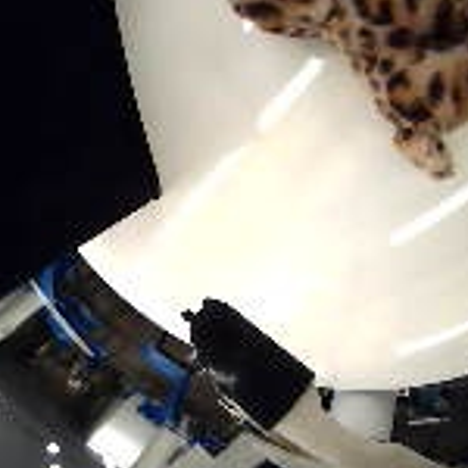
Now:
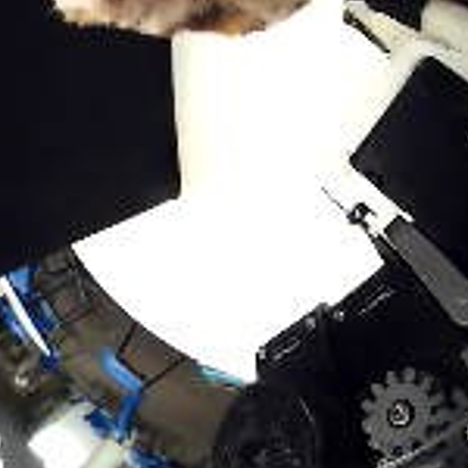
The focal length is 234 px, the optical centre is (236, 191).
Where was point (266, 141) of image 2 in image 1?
[240, 115]
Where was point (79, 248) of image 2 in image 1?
[89, 256]
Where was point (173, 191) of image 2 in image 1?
[154, 192]
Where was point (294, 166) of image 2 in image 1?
[280, 142]
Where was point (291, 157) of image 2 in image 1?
[274, 130]
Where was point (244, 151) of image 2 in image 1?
[217, 132]
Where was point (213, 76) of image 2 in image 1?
[166, 49]
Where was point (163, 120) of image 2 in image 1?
[122, 113]
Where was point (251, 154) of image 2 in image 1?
[225, 134]
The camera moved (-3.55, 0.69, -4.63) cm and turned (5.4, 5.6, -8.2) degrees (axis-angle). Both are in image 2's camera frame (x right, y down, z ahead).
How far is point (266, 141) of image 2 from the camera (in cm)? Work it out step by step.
Same point in image 1: (240, 115)
Lens distortion: small
Without the rotation = (240, 115) rotated by (-5.4, -5.6, 8.2) degrees = (226, 138)
Parallax in x = 226 - 266 = -40 px
Pixels from centre = 226 - 236 = -10 px
Depth = (focal length · move right - pixels from centre · move ahead) / parallax = (234 · (-3.55) - (-10) · (-4.63)) / (-40) = (-830.7 - 46.3) / (-40) = -877 / (-40) = 21.9 cm
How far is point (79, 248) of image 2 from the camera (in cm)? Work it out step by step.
Same point in image 1: (89, 256)
Lens distortion: too large to triangulate
Estimated depth ≈ 44.1 cm
